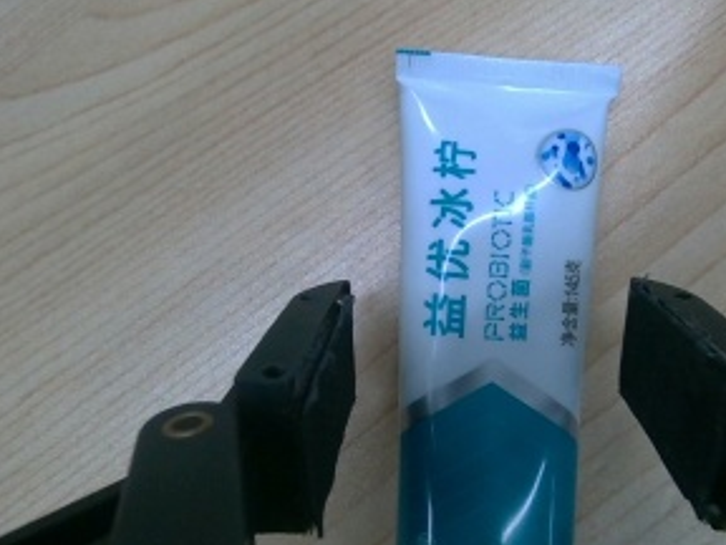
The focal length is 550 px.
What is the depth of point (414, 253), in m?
0.104
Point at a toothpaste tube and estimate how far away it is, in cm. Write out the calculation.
Position in the image: (502, 117)
Edge pixels: (402, 321), (586, 321)
Apparent size = 586 − 402 = 184 px
Real size ≈ 3.5 cm
Distance = focal length × real size ÷ apparent size = 550 × 3.5 ÷ 184 = 10.5 cm
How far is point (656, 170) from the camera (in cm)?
12.0
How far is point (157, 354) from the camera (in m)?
0.121
